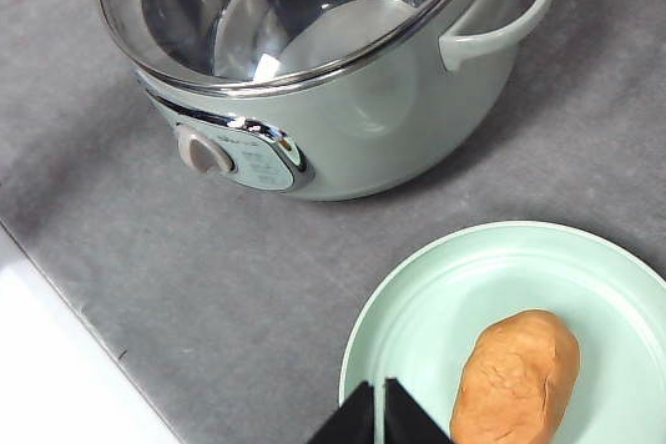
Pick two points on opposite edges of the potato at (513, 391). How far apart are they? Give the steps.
Actual size ≈ 5.5 cm
Edges: (463, 367), (564, 415)
Apparent size = sqrt((564 - 463)^2 + (415 - 367)^2) = 112 px
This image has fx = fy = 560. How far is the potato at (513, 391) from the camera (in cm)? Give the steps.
Depth = focal length * actual size / apparent size = 560 * 5.5 / 112 = 27.5 cm
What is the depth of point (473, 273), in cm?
35.1
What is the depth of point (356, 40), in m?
0.423
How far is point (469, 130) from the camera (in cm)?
35.8
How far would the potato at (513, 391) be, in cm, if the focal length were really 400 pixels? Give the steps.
Depth = focal length * actual size / apparent size = 400 * 5.5 / 112 = 19.6 cm
